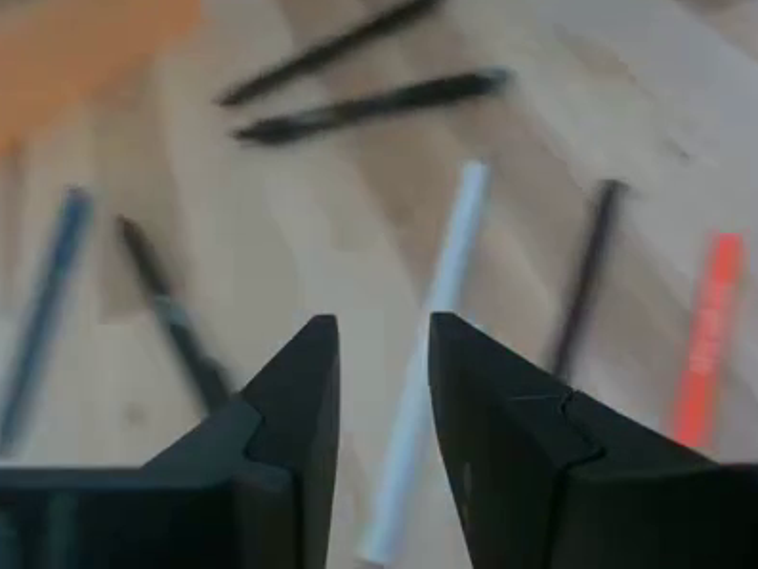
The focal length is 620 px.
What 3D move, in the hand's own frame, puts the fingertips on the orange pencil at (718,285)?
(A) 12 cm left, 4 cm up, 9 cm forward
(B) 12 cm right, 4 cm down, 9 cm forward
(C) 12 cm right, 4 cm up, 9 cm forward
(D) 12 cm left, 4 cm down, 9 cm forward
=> (B) 12 cm right, 4 cm down, 9 cm forward
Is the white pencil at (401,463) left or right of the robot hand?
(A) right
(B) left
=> (A) right
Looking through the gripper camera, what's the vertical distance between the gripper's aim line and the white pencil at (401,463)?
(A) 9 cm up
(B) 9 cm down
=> (B) 9 cm down
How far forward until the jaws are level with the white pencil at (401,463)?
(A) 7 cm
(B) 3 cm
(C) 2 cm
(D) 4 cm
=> (A) 7 cm
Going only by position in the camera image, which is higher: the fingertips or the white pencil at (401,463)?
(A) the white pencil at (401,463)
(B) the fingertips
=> (B) the fingertips
